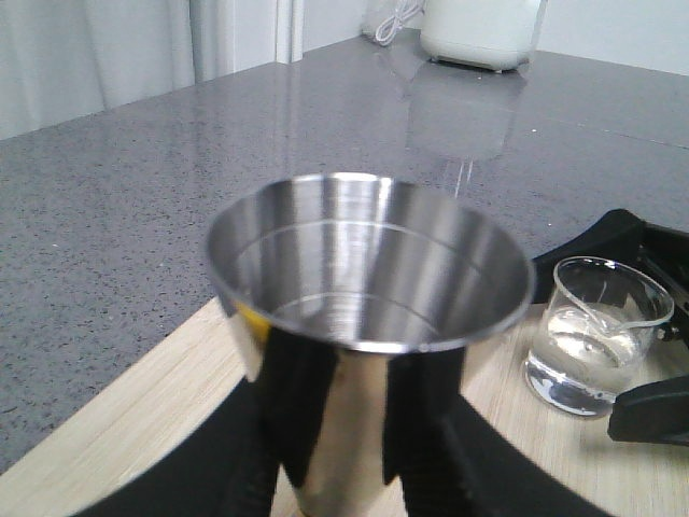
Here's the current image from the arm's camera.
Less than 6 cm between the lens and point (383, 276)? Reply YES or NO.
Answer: NO.
